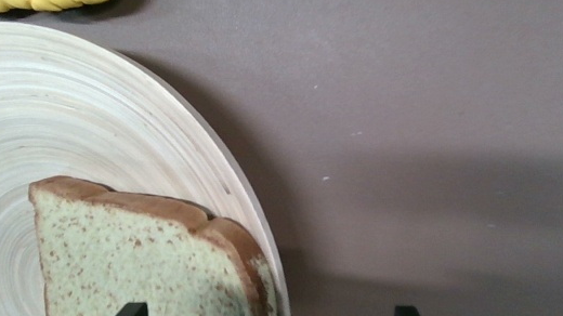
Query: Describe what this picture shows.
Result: A slice of bread lies on a round, pale plate on a grayish-brown surface, with part of something yellow at the top left corner.
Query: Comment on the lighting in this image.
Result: Dim, with soft shadows
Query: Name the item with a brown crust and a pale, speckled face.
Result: It is a slice of bread.
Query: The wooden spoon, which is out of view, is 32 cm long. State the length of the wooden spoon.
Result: The wooden spoon is 32 cm long.
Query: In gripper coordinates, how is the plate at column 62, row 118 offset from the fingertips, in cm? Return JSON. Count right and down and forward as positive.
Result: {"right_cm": -11.6, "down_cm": -7.6, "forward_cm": 6.6}
